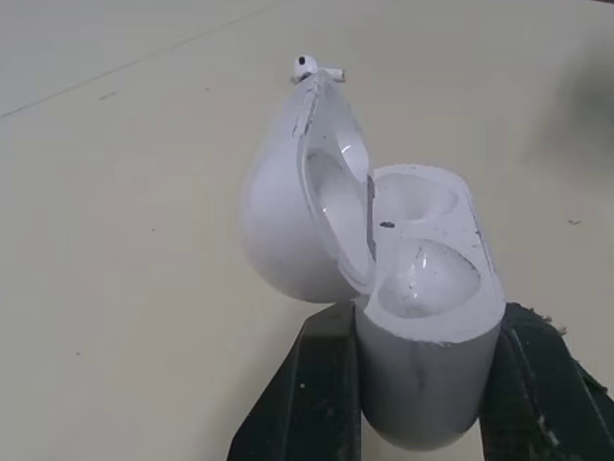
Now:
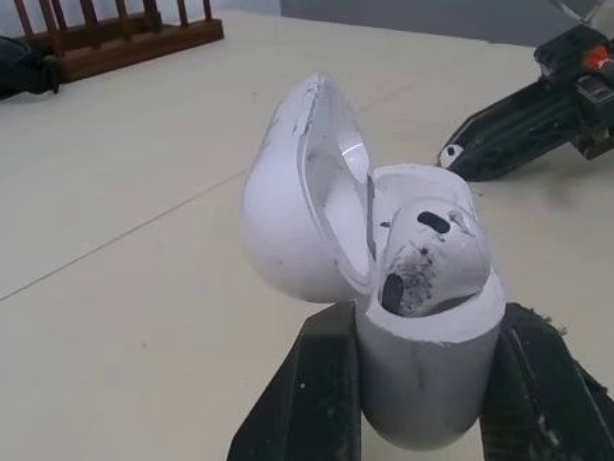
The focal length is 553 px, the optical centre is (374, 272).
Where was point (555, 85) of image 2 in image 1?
moved
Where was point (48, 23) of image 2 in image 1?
out of view
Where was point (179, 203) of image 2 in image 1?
[17, 122]
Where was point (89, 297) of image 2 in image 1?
out of view
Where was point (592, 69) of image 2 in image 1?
moved
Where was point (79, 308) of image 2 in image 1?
out of view
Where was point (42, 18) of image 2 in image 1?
out of view
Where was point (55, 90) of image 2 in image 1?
out of view
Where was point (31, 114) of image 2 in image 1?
out of view
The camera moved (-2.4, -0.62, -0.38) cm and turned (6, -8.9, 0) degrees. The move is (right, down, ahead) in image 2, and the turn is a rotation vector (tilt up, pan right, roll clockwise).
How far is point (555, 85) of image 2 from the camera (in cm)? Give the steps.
Match in image 1: it moved, so can't triangulate
Estimated depth ≈ 26.9 cm
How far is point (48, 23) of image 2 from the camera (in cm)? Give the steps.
Match in image 1: out of view, so can't triangulate
Estimated depth ≈ 55.6 cm
